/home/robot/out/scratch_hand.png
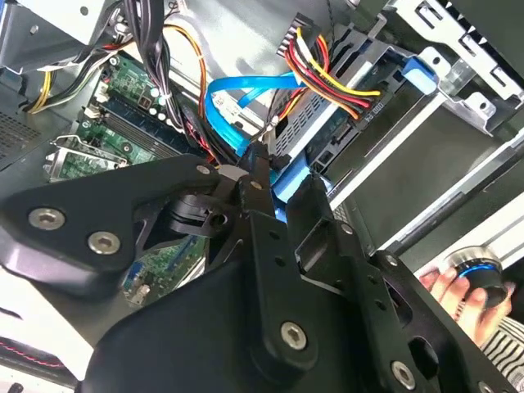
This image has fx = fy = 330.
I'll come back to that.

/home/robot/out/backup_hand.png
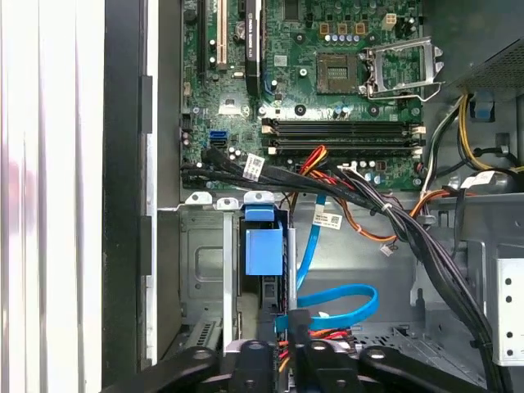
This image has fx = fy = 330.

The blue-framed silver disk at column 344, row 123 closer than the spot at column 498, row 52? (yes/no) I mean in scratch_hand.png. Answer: no
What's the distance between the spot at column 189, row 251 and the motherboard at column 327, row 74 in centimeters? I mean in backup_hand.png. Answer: 23.0
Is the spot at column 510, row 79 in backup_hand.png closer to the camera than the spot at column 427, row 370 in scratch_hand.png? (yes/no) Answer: no
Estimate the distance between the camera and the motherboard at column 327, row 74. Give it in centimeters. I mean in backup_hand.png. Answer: 32.9
